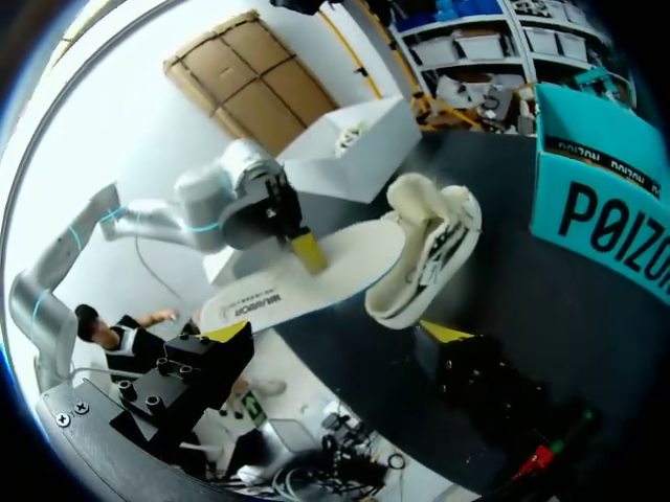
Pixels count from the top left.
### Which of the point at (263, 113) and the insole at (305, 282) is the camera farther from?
The point at (263, 113).

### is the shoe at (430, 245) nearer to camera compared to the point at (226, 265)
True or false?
True.

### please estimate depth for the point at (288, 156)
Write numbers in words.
Seventy centimetres.

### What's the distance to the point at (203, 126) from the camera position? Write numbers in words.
One hundred thirteen centimetres.

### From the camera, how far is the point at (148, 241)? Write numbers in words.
One hundred eleven centimetres.

